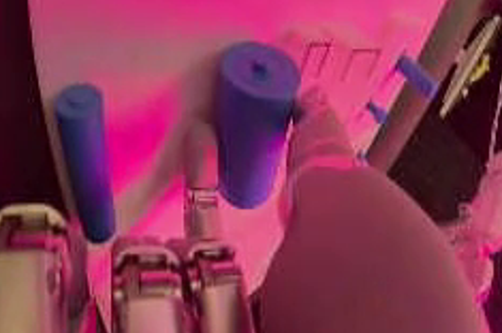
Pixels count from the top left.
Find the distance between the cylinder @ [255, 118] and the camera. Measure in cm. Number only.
10.7
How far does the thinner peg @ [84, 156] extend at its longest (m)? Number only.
0.049
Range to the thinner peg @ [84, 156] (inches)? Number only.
3.0
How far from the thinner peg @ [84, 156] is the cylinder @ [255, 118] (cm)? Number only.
6.1
